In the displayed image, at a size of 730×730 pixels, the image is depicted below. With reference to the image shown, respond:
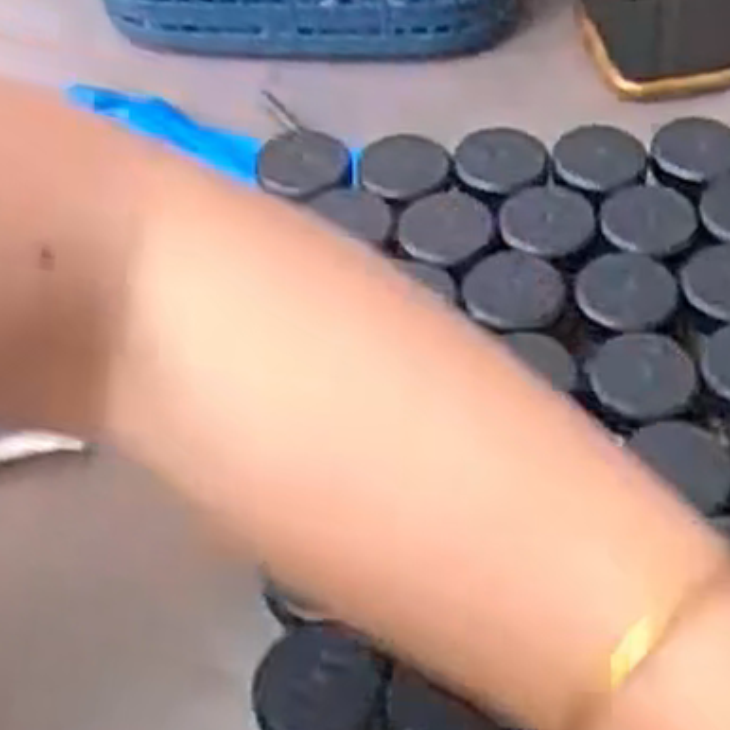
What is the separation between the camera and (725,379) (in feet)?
1.38

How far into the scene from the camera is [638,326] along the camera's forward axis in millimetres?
435

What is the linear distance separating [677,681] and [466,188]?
249 mm

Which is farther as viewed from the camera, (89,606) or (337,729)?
(89,606)

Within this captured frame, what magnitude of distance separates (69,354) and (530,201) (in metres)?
0.23

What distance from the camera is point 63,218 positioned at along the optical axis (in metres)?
0.28

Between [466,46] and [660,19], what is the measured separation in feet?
0.40

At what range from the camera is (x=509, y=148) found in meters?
0.49

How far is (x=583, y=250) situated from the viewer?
45.9 cm

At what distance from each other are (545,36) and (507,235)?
0.18 m

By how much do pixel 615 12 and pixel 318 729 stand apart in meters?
0.44

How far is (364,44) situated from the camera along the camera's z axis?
619 mm

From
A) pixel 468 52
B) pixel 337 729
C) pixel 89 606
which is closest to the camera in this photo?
pixel 337 729

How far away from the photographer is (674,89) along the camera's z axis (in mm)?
602

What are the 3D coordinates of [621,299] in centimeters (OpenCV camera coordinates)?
(8.4, -2.2, 44.2)

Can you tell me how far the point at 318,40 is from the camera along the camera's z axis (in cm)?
62.0

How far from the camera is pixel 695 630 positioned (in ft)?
0.87

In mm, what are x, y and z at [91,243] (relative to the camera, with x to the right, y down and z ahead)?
(-55, -25, 278)

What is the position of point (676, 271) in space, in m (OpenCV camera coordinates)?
(0.103, -0.031, 0.444)

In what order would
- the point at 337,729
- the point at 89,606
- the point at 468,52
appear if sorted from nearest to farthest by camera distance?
the point at 337,729
the point at 89,606
the point at 468,52

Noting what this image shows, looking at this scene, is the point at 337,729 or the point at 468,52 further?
the point at 468,52

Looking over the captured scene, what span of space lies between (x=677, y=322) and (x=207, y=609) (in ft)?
0.57
